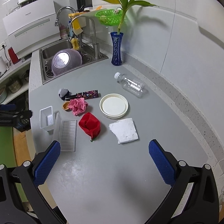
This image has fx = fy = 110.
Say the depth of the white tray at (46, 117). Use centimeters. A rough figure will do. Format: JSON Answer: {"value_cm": 36}
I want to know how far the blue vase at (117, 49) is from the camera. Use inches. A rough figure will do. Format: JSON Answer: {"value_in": 17}
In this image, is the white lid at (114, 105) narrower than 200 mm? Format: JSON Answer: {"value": true}
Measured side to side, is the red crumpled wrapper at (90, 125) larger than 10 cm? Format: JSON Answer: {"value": false}
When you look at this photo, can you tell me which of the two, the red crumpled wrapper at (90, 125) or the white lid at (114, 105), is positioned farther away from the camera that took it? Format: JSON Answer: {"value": "white lid"}
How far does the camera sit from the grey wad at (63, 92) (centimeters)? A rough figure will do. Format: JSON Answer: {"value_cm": 38}
